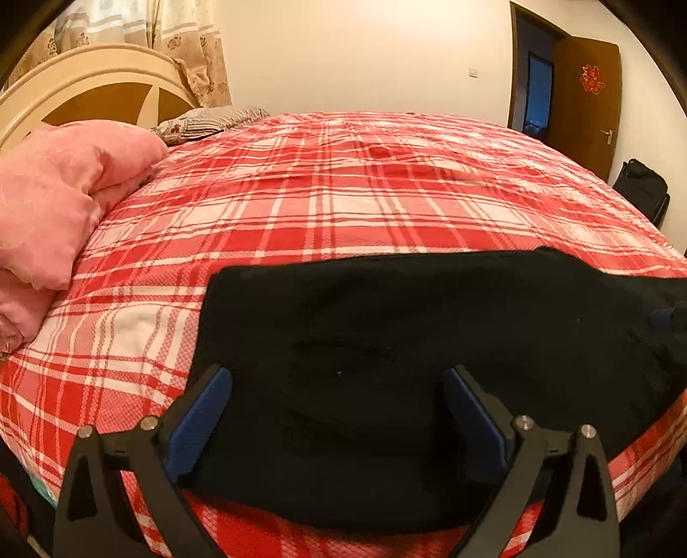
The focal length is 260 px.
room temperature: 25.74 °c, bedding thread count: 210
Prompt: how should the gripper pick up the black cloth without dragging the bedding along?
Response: pinch only the cloth's edge, lift gently

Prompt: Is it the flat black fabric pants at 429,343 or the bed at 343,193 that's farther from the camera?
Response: the bed

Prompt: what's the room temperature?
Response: the room temperature is 25.74 °c.

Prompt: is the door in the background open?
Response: yes, it's open

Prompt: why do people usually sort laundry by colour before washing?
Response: so dyes don't bleed onto lighter clothes

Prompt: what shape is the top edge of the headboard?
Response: curved

